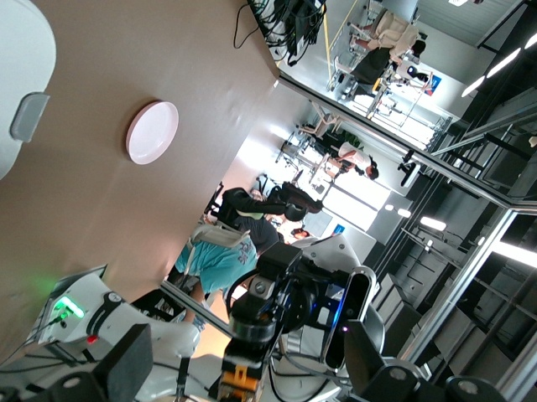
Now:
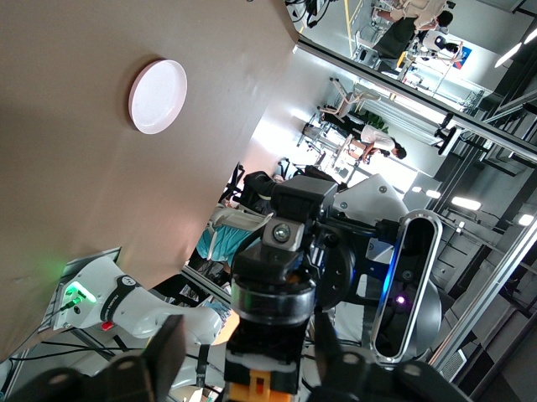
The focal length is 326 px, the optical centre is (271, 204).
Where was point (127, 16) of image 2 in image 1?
[132, 68]
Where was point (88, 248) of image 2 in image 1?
[78, 266]
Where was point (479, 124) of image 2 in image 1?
[437, 161]
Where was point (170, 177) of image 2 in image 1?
[157, 200]
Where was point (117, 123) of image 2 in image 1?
[115, 155]
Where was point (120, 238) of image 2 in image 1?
[107, 256]
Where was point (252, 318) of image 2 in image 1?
[239, 337]
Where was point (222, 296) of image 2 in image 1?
[198, 310]
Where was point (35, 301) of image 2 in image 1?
[26, 316]
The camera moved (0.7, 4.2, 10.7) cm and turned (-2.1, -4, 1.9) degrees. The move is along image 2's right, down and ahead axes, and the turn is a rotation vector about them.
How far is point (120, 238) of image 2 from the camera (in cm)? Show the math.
Match in image 1: (107, 256)
Lens distortion: small
With the camera's turn undone = (107, 256) rotated by (2.1, 4, -1.9) degrees = (137, 247)
Shift in x = 137 - 120 = 17 px
Pixels from centre = 137 - 271 = -134 px
Depth = (focal length · move right - pixels from centre · move ahead) / shift = (326 · 0.7 - (-134) · 10.7) / 17 = (228.2 - (-1433.8)) / 17 = 1662 / 17 = 97.8 cm
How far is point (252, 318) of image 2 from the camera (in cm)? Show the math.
Match in image 1: (239, 337)
Lens distortion: small
With the camera's turn undone = (239, 337) rotated by (2.1, 4, -1.9) degrees = (266, 323)
Shift in x = 266 - 252 = 14 px
Pixels from centre = 266 - 271 = -5 px
Depth = (focal length · move right - pixels from centre · move ahead) / shift = (326 · 0.7 - (-5) · 10.7) / 14 = (228.2 - (-53.5)) / 14 = 281.7 / 14 = 20.1 cm
